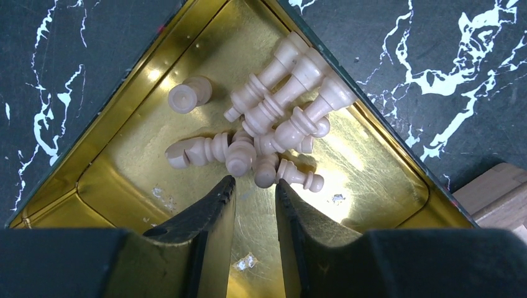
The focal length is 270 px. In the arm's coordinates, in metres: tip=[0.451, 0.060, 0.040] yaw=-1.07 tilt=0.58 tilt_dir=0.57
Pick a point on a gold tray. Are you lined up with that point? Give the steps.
Gold tray: at (114, 186)
Going straight down, the gripper lands at: (254, 183)
Error right in the picture: about -0.093 m
Error up in the picture: about -0.013 m
Picture right, in the arm's axes = (cos(yaw), sin(yaw)) = (cos(-1.07), sin(-1.07)) = (0.480, -0.877)
Picture up, in the arm's axes = (-sin(yaw), cos(yaw)) = (0.877, 0.480)
Move = error right * picture right + error up * picture up = -0.093 * (0.480, -0.877) + (-0.013) * (0.877, 0.480) = (-0.056, 0.075) m
New position = tip + move = (0.451, 0.060) + (-0.056, 0.075) = (0.395, 0.135) m
Length of the move = sqrt((-0.056)^2 + 0.075^2) = 0.094 m
Lined up (within 0.02 m)? 0.094 >= 0.02, so no
